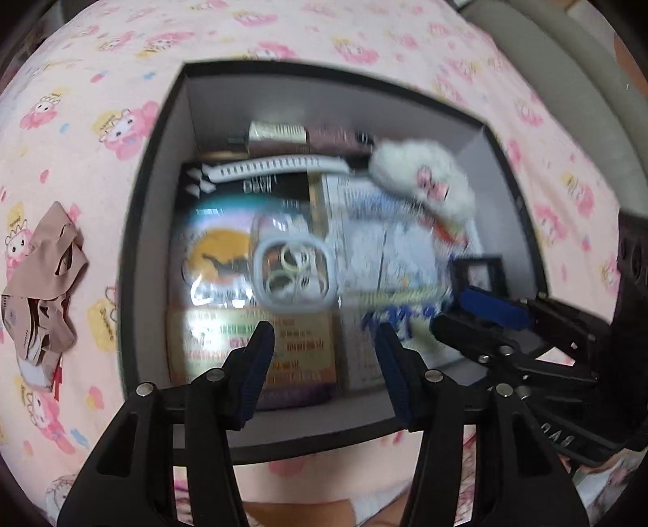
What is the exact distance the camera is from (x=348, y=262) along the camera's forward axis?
0.18m

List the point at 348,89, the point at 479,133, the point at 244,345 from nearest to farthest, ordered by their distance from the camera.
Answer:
1. the point at 244,345
2. the point at 348,89
3. the point at 479,133

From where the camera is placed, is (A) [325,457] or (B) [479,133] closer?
(A) [325,457]

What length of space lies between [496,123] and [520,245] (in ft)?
1.16

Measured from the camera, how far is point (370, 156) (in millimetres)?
205

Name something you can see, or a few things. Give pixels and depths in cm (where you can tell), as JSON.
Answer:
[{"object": "white plush toy", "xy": [425, 178], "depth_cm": 18.7}, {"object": "pink cartoon-print sheet", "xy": [324, 36]}, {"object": "crumpled beige garment", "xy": [44, 279]}, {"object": "white comb", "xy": [275, 167], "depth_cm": 17.5}]

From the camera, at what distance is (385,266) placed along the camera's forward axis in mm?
189

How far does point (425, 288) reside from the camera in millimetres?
194

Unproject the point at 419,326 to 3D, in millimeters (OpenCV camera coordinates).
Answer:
(78, 49, 185)

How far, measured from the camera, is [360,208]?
195mm

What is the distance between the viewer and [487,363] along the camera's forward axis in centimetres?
9.6

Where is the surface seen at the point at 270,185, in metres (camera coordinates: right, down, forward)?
(-0.038, -0.059, 0.175)

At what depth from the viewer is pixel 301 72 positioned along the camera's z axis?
0.15 metres

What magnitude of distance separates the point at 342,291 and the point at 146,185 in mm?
140

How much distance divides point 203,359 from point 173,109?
161 mm

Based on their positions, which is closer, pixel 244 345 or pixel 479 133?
pixel 244 345

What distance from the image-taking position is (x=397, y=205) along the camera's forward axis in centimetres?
20.4

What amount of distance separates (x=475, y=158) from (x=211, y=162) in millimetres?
268
